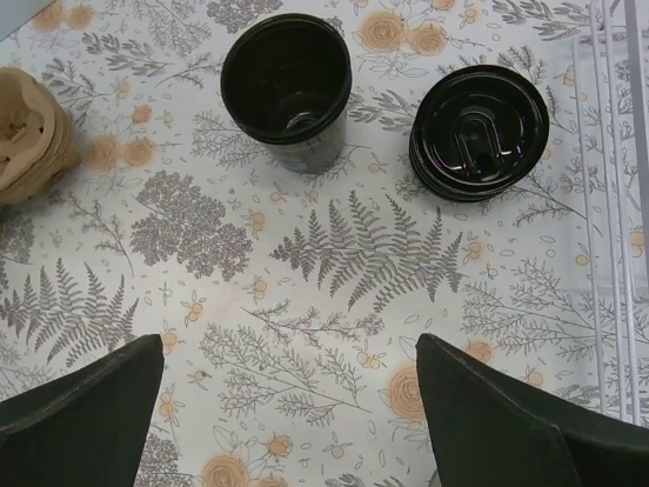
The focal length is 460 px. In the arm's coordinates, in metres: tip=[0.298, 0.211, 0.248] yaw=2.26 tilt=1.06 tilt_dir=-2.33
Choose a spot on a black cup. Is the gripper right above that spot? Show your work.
Black cup: pixel (287, 69)
Going straight down, the gripper lands at: (354, 361)
Error right in the picture ≈ -0.040 m
Error up in the picture ≈ 0.221 m
Picture right, in the arm's axes = (cos(yaw), sin(yaw)) = (cos(2.26), sin(2.26)) = (-0.636, 0.772)
Picture up, in the arm's axes = (-sin(yaw), cos(yaw)) = (-0.772, -0.636)
Move = error right × picture right + error up × picture up = -0.040 × (-0.636, 0.772) + 0.221 × (-0.772, -0.636) = (-0.145, -0.171) m
Goal = tip + move = (0.298, 0.211) + (-0.145, -0.171) = (0.153, 0.040) m
Length of the move = √((-0.145)² + (-0.171)²) = 0.224 m
Lined up (within 0.02 m)? 0.224 ≥ 0.02, so no
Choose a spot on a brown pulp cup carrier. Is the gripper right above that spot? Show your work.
Brown pulp cup carrier: pixel (5, 146)
Going straight down, the gripper lands at: (354, 361)
Error right in the picture ≈ -0.330 m
Error up in the picture ≈ 0.205 m
Picture right, in the arm's axes = (cos(yaw), sin(yaw)) = (cos(2.26), sin(2.26)) = (-0.636, 0.772)
Picture up, in the arm's axes = (-sin(yaw), cos(yaw)) = (-0.772, -0.636)
Move = error right × picture right + error up × picture up = -0.330 × (-0.636, 0.772) + 0.205 × (-0.772, -0.636) = (0.052, -0.385) m
Goal = tip + move = (0.298, 0.211) + (0.052, -0.385) = (0.350, -0.174) m
Length of the move = √(0.052² + (-0.385)²) = 0.388 m
Lined up (within 0.02 m)? 0.388 ≥ 0.02, so no
